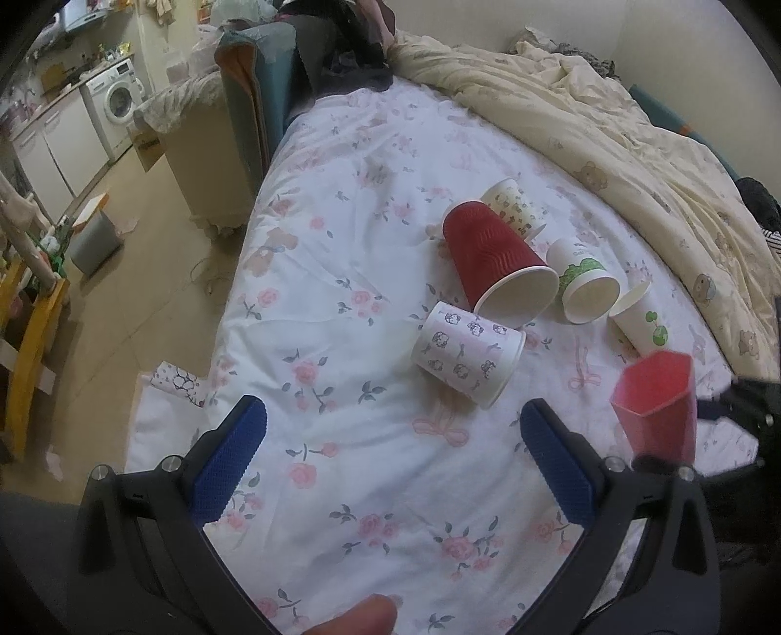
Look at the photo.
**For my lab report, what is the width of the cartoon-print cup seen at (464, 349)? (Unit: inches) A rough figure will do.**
3

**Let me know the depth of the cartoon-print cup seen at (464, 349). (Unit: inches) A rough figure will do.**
8

